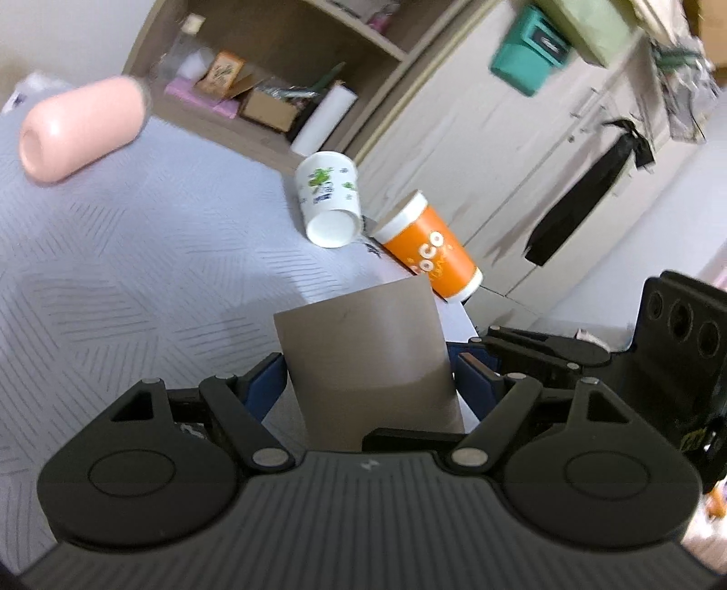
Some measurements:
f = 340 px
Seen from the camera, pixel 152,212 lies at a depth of 21.1 cm.
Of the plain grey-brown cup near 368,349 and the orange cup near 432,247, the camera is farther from the orange cup.
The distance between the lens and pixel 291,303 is 24.8 cm.
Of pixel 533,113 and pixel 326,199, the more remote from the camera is pixel 533,113.
